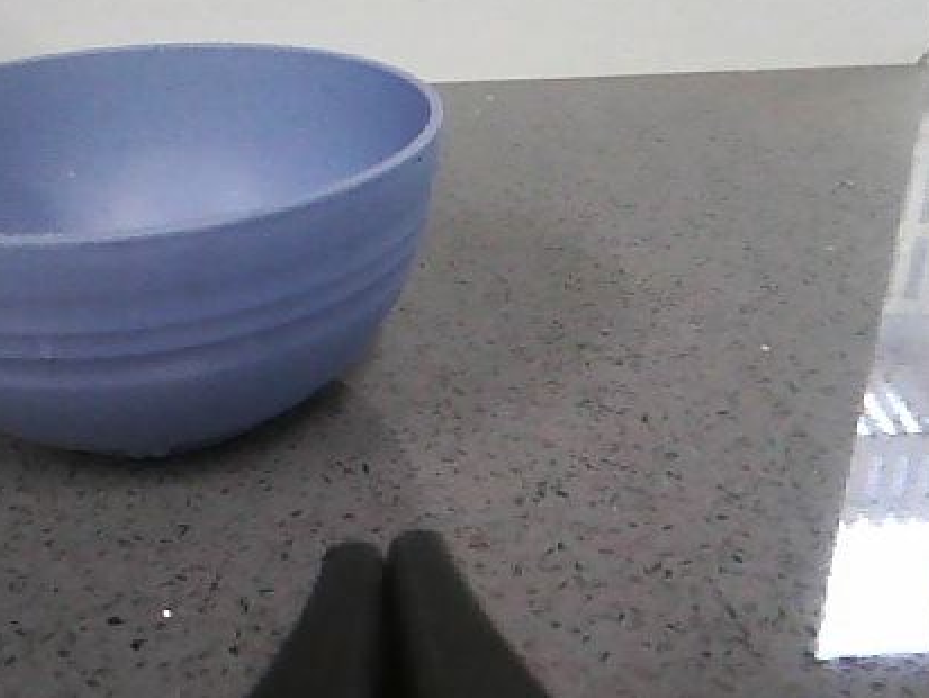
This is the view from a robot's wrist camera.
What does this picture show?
It shows a ridged blue bowl resting on a grey speckled counter, with the tips of your dark gripper at the bottom of the view.

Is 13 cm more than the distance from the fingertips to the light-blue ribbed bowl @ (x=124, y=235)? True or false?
true

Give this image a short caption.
Blue bowl on a speckled countertop

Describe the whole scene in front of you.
A blue bowl with ridges around its outside sits on a grey speckled countertop, partly cut off by the left edge of the view. Your dark gripper fingertips are close together at the bottom, and a bright, glossy reflective surface runs along the right side. A plain pale surface is visible behind the countertop.

